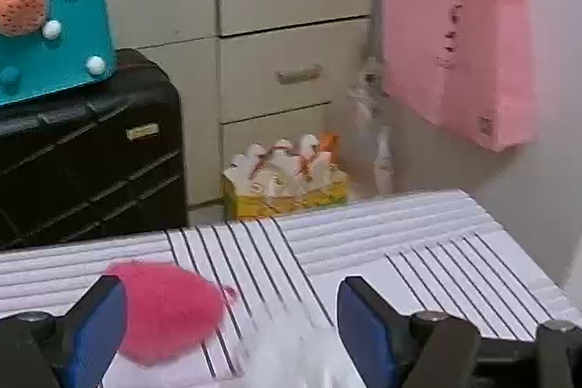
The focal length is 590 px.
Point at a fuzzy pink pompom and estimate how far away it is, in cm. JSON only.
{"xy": [173, 306], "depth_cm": 28.1}
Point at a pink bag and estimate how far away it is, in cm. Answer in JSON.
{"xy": [457, 43], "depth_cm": 84.8}
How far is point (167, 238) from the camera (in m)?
0.371
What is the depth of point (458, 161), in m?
0.999
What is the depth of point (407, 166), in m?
1.166
